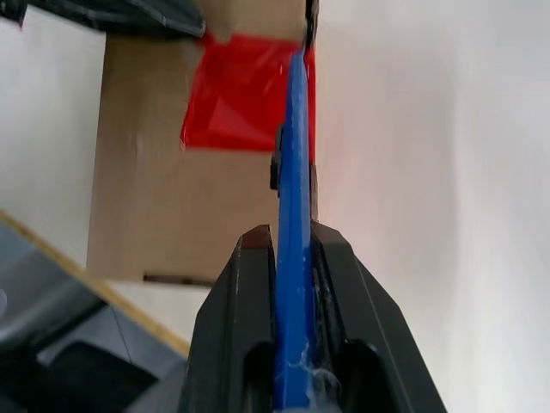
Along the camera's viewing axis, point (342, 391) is 60 mm out.
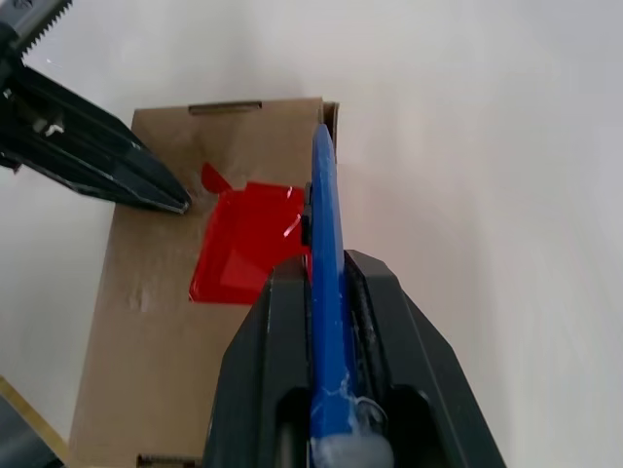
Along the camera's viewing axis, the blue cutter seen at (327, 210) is 93 mm out.
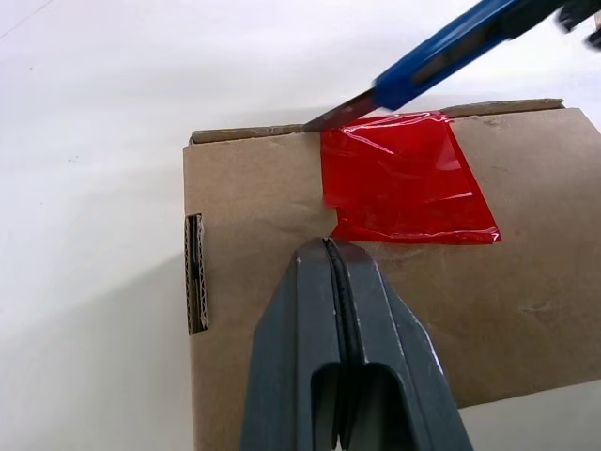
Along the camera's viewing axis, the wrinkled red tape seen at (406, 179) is 121 mm out.
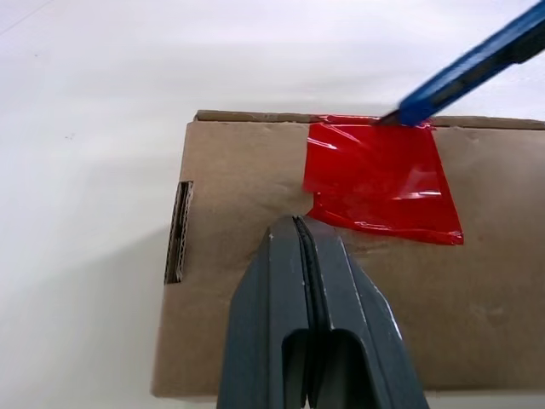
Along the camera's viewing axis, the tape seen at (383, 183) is 116 mm out.
